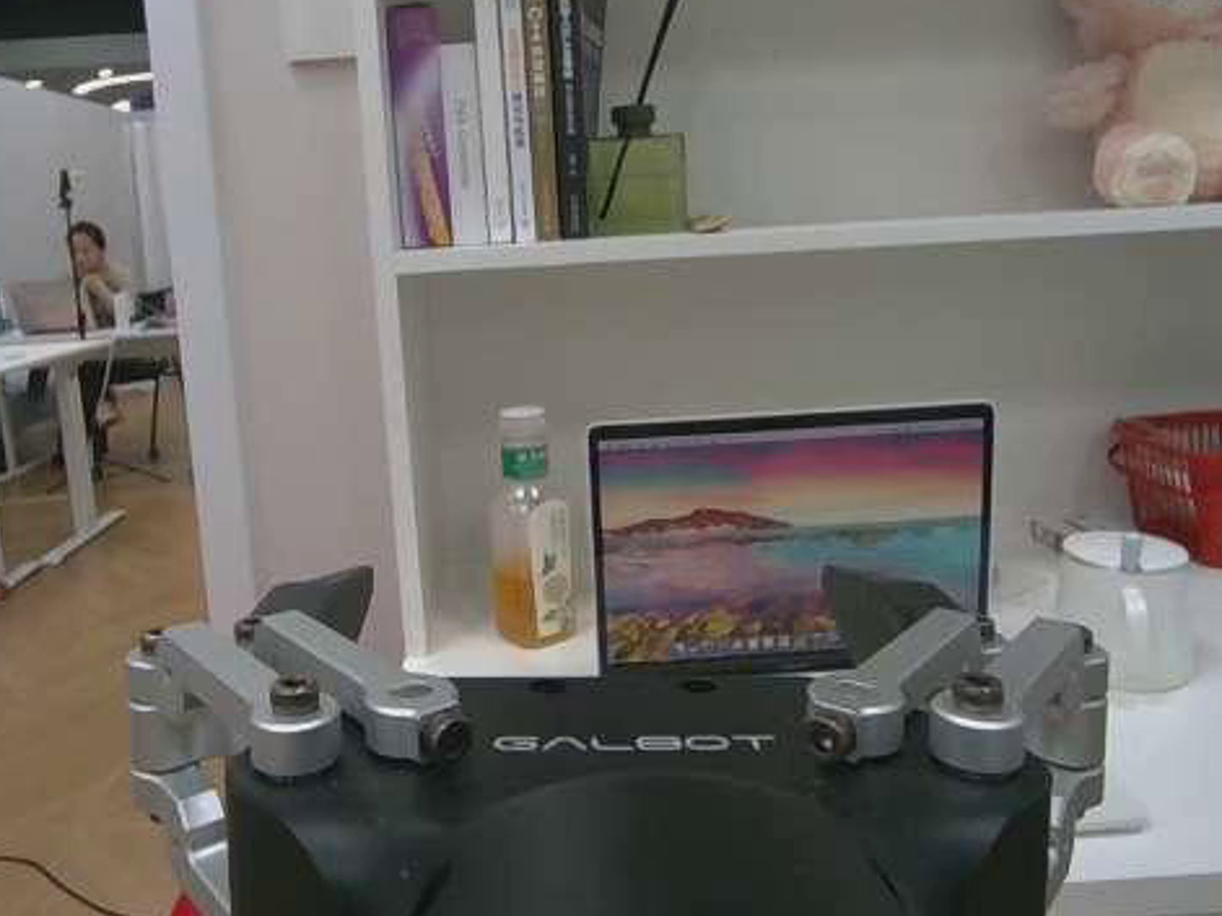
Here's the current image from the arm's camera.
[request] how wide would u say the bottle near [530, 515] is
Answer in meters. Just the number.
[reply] 0.064
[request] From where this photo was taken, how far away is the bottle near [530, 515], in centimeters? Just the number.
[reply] 85.4
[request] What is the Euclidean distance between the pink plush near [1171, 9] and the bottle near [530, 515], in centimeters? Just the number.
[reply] 74.9
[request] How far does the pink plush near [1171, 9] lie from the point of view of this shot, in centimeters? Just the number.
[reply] 93.1
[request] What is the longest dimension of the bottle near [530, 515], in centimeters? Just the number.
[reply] 20.4
